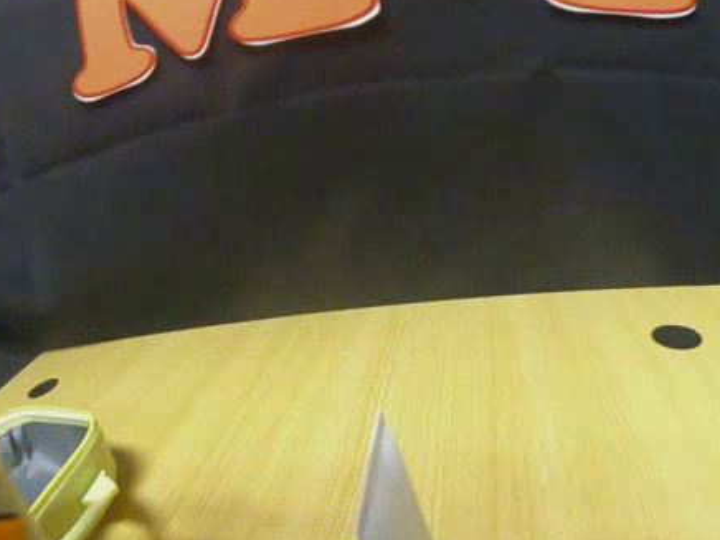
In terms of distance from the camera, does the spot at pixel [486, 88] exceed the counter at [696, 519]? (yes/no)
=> Yes
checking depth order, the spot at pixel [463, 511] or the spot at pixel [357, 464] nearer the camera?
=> The spot at pixel [463, 511]
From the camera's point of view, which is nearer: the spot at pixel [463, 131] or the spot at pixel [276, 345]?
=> The spot at pixel [463, 131]
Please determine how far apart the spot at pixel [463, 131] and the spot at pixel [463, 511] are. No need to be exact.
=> Approx. 0.44 metres
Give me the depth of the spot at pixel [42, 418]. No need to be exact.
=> Approx. 0.48 metres
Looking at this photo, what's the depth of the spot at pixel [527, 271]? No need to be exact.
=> Approx. 0.65 metres
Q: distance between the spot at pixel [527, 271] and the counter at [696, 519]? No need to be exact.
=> Approx. 0.44 metres
